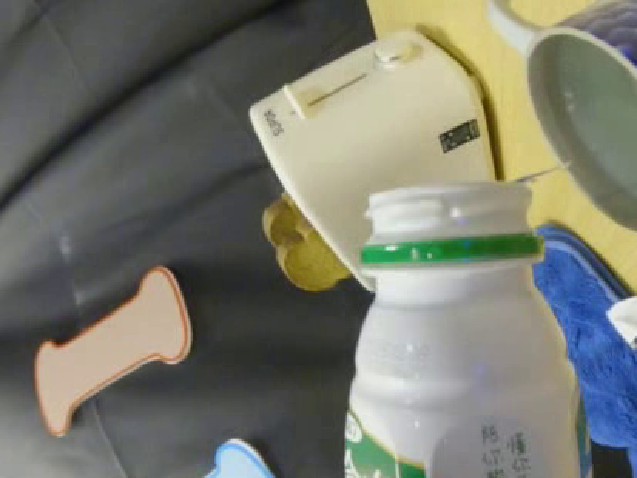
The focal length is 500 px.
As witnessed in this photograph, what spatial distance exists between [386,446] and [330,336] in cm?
46.5

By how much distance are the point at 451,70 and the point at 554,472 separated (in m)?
0.318

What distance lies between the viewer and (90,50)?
2.174 ft

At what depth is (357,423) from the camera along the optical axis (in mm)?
95

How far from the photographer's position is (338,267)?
0.454 meters

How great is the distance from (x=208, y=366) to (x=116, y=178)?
30.2 cm

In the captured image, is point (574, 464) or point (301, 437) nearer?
point (574, 464)

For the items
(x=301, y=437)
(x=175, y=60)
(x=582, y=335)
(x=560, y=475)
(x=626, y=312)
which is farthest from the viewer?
(x=175, y=60)

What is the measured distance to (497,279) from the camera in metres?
0.086

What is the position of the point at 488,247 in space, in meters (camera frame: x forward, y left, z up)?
(0.085, -0.030, -0.002)

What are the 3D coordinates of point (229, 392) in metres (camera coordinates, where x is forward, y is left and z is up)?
(0.556, 0.115, -0.199)

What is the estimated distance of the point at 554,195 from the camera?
0.315m

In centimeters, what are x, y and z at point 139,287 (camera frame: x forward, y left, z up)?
(63.2, 24.4, -6.6)

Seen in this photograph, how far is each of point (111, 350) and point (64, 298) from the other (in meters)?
0.133

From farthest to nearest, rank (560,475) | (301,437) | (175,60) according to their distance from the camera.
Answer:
(175,60)
(301,437)
(560,475)

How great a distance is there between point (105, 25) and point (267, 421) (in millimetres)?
690

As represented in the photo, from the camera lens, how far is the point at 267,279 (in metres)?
0.576

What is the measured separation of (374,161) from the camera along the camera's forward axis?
13.65 inches

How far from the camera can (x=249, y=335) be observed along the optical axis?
1.860ft

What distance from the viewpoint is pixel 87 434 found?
23.37 inches

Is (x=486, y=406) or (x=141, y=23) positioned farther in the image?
(x=141, y=23)

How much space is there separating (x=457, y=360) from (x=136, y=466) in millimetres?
623

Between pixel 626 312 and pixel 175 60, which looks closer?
pixel 626 312
